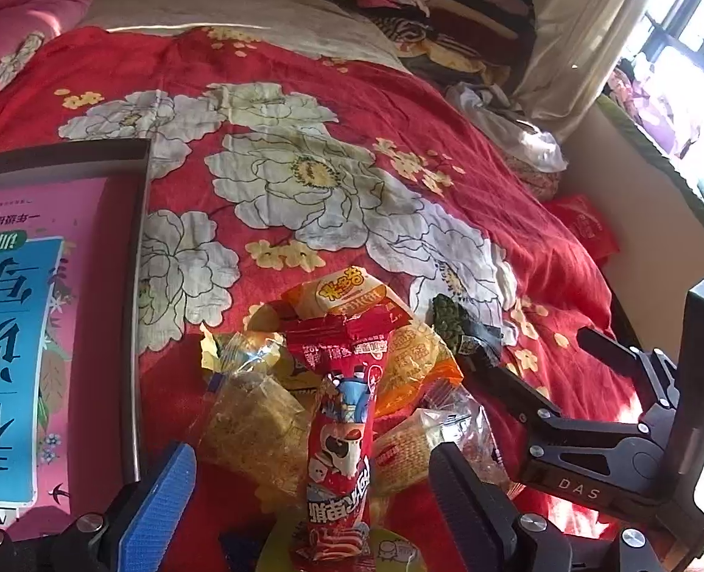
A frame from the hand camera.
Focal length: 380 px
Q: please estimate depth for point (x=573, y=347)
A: It's roughly 30.3 centimetres from the lens.
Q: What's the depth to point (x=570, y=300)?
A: 34.8 centimetres.
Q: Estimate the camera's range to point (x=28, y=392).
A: Maybe 13.0 centimetres.
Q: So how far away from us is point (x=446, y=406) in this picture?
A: It's 16.2 centimetres away.
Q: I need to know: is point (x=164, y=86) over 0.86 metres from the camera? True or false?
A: false
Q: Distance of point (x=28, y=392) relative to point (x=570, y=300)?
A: approx 44.9 centimetres
